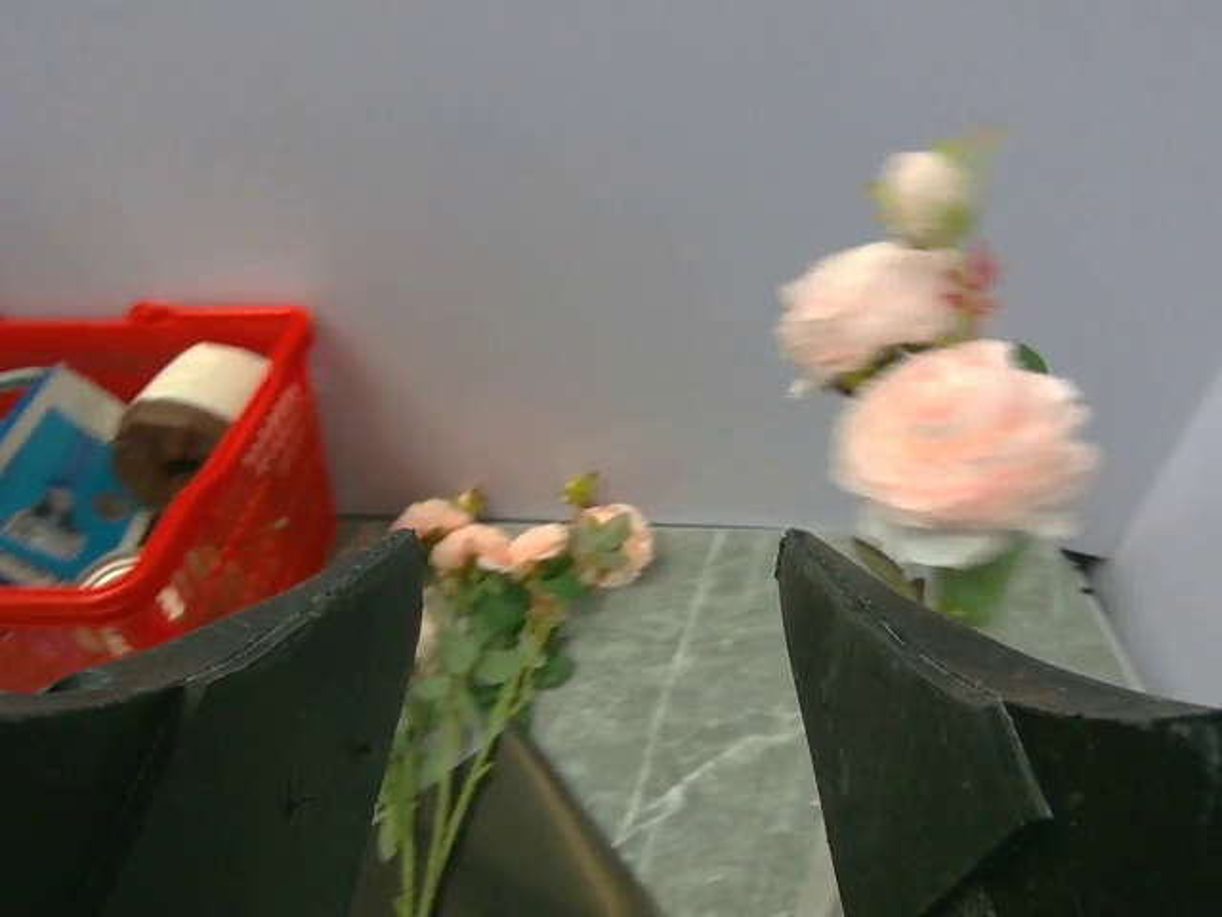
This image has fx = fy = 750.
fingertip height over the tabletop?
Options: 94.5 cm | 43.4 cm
43.4 cm
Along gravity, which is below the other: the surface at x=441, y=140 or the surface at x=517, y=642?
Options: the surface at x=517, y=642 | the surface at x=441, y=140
the surface at x=517, y=642
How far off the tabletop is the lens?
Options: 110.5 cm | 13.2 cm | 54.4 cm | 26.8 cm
54.4 cm
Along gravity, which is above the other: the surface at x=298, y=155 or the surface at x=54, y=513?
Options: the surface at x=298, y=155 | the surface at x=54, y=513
the surface at x=298, y=155
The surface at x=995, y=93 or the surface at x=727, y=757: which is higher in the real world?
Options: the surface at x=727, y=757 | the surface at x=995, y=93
the surface at x=995, y=93
